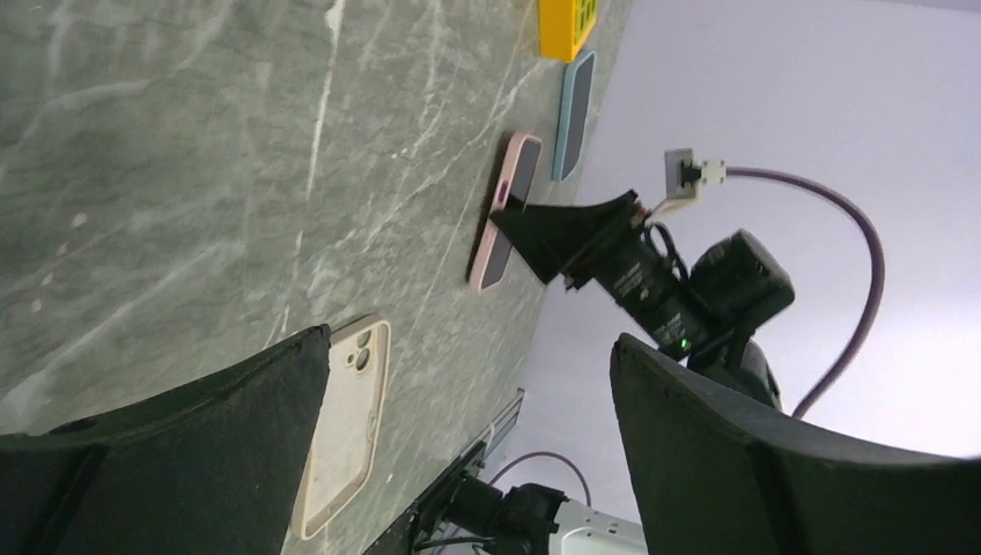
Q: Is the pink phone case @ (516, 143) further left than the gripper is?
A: No
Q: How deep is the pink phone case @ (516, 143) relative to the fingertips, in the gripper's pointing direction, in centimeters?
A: 30.7
